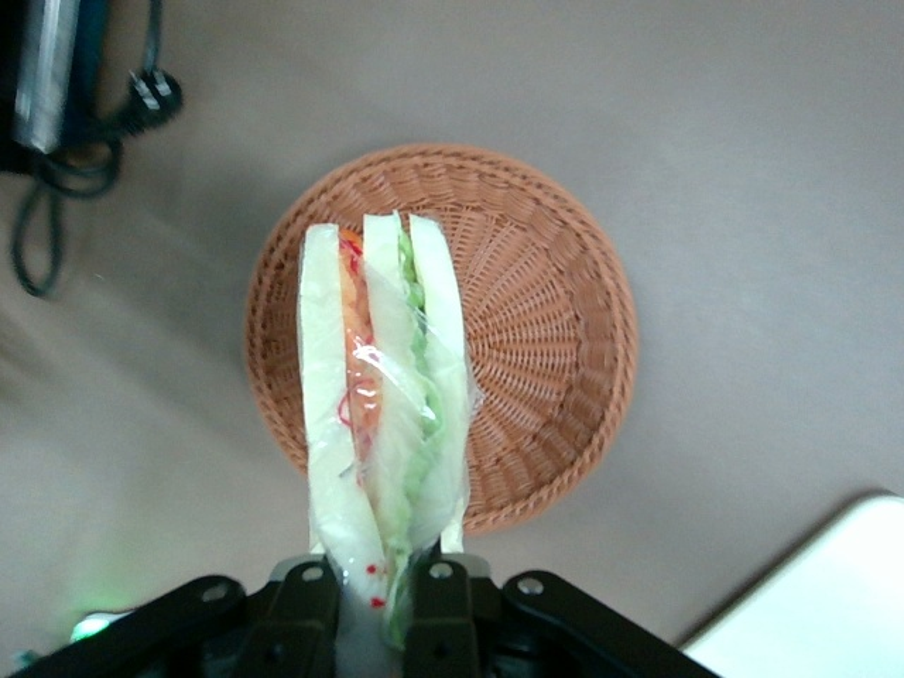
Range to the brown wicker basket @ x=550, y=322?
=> Approximately 430 millimeters.
